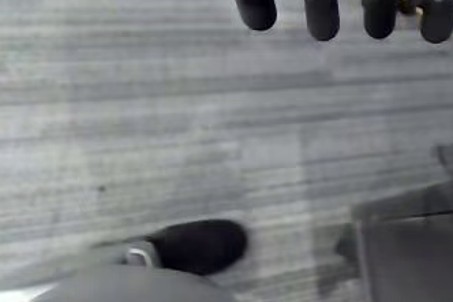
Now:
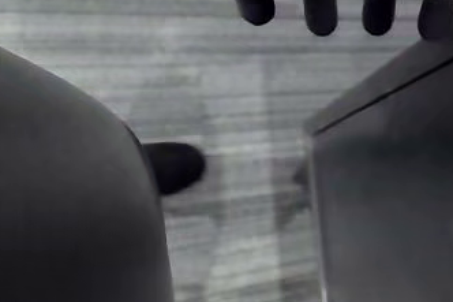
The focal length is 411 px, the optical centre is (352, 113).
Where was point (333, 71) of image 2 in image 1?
[369, 136]
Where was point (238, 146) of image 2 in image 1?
[278, 219]
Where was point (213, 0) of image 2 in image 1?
[250, 75]
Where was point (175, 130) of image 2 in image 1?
[217, 206]
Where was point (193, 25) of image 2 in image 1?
[231, 100]
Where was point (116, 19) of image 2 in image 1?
[160, 101]
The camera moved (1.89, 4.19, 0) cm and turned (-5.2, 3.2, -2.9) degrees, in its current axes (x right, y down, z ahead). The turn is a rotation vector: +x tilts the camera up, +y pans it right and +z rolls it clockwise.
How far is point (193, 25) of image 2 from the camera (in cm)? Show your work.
Same point in image 1: (231, 100)
Lens distortion: small
Corrected for the turn = (231, 100) rotated by (5.2, -3.2, 2.9) degrees = (206, 55)
Parallax in y = 55 - 25 = 30 px
Pixels from centre = 55 - 113 = -58 px
Depth = (focal length * move down - pixels from centre * move ahead) / parallax = (411 * 4.19 - (-58) * 0) / 30 = (1722.09 - 0) / 30 = 1722.09 / 30 = 57.4 cm
